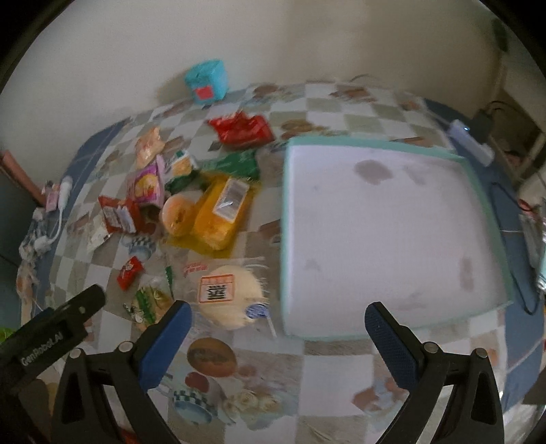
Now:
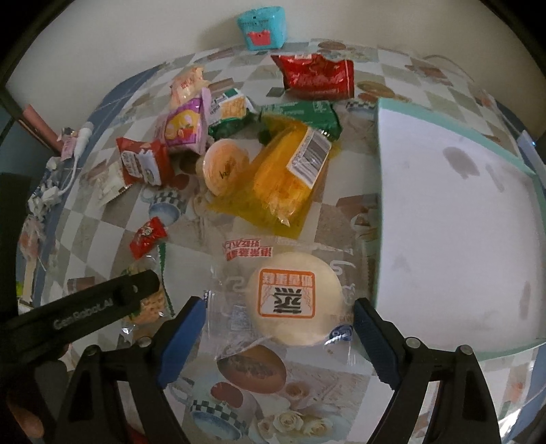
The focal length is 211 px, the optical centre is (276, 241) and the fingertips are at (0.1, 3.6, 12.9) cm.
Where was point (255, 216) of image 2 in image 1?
[200, 247]
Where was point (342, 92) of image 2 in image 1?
[263, 139]
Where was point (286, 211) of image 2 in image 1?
[215, 240]
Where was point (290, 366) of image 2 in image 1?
[238, 352]
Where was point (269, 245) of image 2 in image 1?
[207, 263]
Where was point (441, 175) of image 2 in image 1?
[350, 188]
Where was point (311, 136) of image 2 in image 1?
[230, 185]
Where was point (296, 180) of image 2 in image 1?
[219, 218]
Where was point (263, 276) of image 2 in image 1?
[202, 281]
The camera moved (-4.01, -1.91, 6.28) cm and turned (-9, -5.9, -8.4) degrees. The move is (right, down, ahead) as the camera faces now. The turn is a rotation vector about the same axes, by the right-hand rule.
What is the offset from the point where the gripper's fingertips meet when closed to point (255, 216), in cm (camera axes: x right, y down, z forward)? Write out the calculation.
In image 1: (200, 247)
Lens distortion: too large to triangulate
Depth ≈ 14.1 cm
Right of the camera = (x - centre x) × depth / focal length = (255 - 276) × 14.1 / 211 = -1.4 cm
Down from the camera = (y - centre y) × depth / focal length = (216 - 241) × 14.1 / 211 = -1.7 cm
Offset = (right, down, depth) - fingertips = (-1.4, -1.7, 14.1) - (0.1, 3.6, 12.9) = (-1.5, -5.3, 1.2) cm
Between the fingers? no
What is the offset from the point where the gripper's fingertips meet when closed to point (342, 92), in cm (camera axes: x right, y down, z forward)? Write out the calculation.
In image 1: (263, 139)
Lens distortion: too large to triangulate
Depth ≈ 18.0 cm
Right of the camera ≈ 7.1 cm
Down from the camera ≈ -16.3 cm
Offset = (right, down, depth) - fingertips = (7.1, -16.3, 18.0) - (0.1, 3.6, 12.9) = (7.0, -19.9, 5.1) cm
Between the fingers? no
